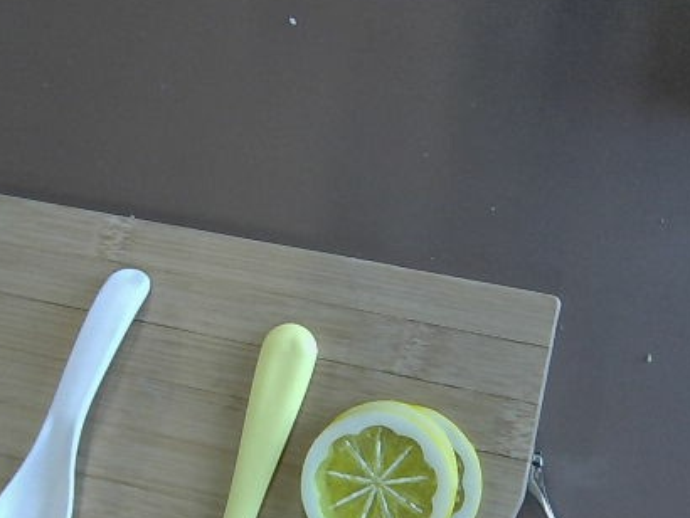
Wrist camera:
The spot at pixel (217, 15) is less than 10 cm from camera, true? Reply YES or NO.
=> NO
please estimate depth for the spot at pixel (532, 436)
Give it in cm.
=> approximately 29.3 cm
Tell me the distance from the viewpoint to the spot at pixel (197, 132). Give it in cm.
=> approximately 34.7 cm
